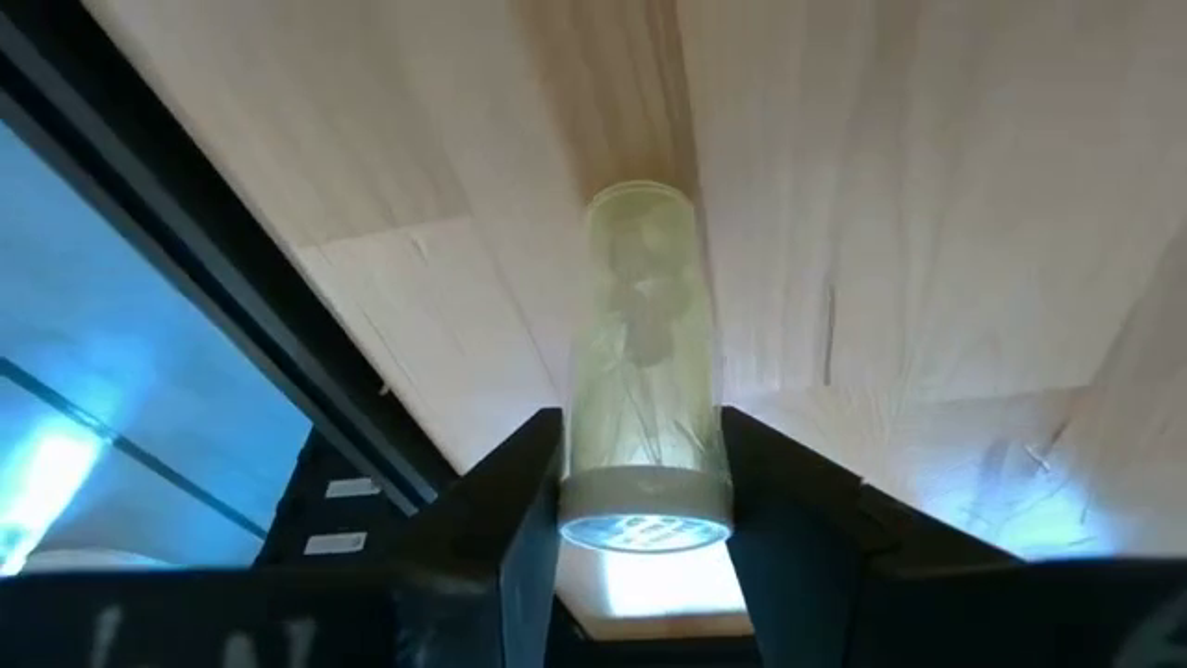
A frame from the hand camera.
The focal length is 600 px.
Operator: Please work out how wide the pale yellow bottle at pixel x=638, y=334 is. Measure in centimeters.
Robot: 2.3
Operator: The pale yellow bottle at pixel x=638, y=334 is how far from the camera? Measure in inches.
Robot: 3.8
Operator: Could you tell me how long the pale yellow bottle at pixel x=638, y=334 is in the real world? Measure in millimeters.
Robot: 66
